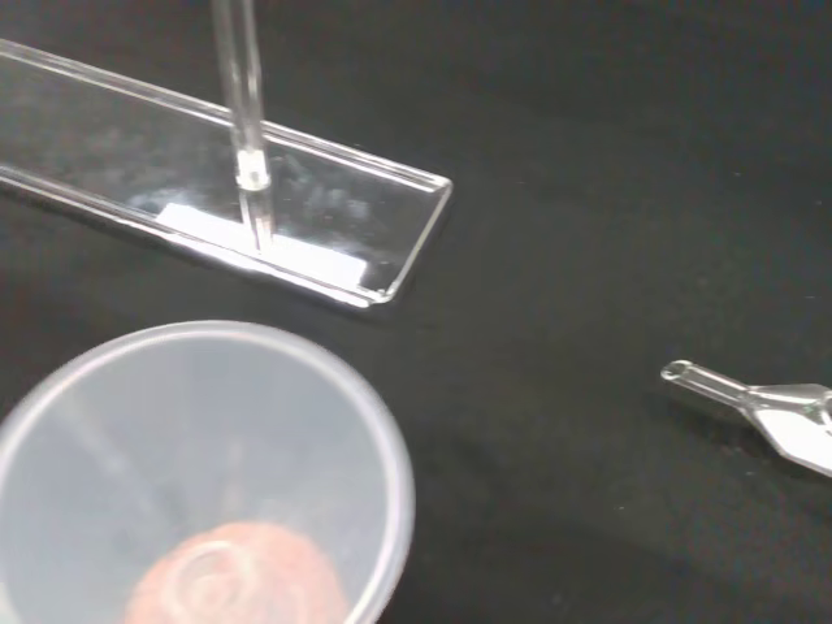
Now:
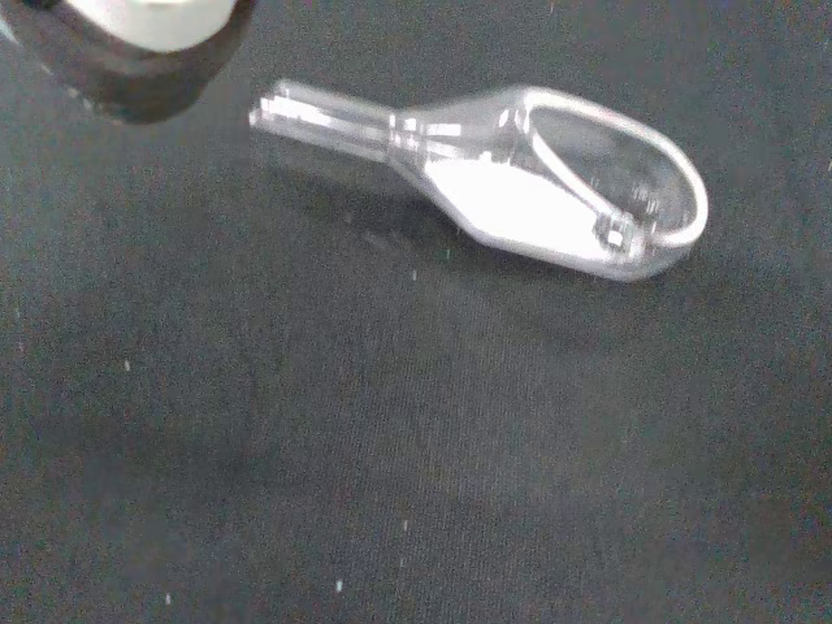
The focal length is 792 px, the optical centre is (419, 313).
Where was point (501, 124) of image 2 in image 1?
[807, 407]
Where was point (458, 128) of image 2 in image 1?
[778, 397]
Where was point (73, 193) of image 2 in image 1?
[574, 405]
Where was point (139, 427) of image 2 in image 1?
[632, 537]
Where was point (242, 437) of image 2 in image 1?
[679, 549]
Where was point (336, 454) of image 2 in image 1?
[723, 564]
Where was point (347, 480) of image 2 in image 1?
[731, 578]
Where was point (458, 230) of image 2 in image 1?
[770, 449]
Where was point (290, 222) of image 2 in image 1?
[682, 434]
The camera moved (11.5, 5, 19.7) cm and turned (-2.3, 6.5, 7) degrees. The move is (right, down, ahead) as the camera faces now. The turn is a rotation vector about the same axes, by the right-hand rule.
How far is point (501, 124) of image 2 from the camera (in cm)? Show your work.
Match in image 1: (807, 407)
Lens distortion: small
With the camera's turn undone = (807, 407) rotated by (2.3, -6.5, -7) degrees = (706, 331)
Shift in y = 331 - 124 = 207 px
Pixels from centre = 331 - 313 = 18 px
Depth = (focal length × move down - pixels from centre × move ahead) / shift = (792 × 5 - 18 × 19.7) / 207 = (3960 - 354.6) / 207 = 3605.4 / 207 = 17.4 cm
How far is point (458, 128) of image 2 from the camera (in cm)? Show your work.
Match in image 1: (778, 397)
Lens distortion: small
With the camera's turn undone = (778, 397) rotated by (2.3, -6.5, -7) degrees = (679, 325)
Shift in x = 679 - 458 = 221 px
Pixels from centre = 679 - 419 = 260 px
Depth = (focal length × move right - pixels from centre × move ahead) / shift = (792 × 11.5 - 260 × 19.7) / 221 = (9108 - 5122) / 221 = 3986 / 221 = 18.0 cm
